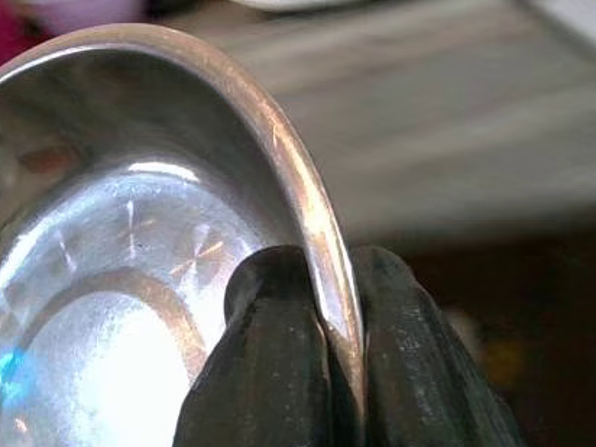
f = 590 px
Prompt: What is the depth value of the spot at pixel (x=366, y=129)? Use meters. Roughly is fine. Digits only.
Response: 0.33

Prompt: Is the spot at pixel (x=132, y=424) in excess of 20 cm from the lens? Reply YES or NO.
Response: NO

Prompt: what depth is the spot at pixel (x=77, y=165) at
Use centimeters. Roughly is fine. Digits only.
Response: 15

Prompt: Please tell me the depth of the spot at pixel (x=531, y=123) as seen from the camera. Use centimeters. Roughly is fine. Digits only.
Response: 30

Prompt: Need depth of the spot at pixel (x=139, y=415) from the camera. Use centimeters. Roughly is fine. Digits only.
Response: 13

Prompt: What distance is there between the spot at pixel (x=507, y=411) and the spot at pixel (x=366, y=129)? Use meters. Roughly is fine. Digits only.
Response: 0.28

